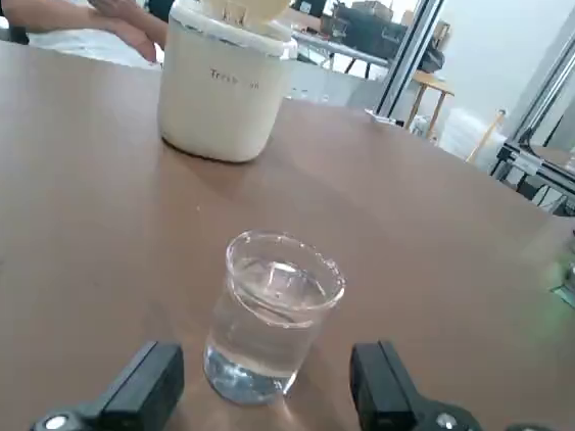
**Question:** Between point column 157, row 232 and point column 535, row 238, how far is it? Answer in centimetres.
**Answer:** 51.5cm

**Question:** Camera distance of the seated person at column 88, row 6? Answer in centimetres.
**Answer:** 109.6cm

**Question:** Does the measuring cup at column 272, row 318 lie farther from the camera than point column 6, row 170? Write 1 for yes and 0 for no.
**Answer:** 0

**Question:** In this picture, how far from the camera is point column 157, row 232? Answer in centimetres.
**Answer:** 29.7cm

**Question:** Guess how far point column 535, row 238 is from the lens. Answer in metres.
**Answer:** 0.549m

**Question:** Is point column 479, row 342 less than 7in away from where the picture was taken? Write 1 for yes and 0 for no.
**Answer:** 0

